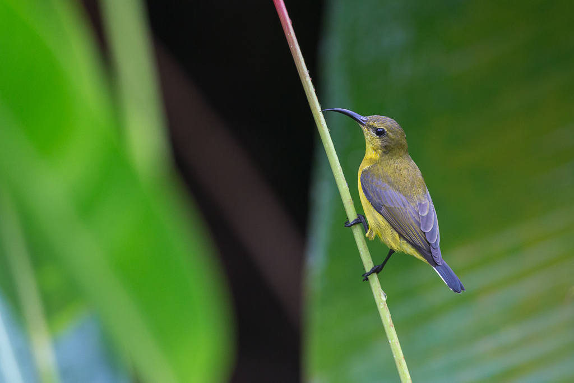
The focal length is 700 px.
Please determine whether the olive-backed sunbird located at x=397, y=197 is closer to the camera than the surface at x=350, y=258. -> Yep
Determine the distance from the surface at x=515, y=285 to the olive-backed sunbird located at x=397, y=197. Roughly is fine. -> 11 cm
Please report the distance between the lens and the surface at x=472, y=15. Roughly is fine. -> 38 cm
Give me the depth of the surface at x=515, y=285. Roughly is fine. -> 39 cm
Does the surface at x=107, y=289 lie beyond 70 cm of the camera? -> Nope
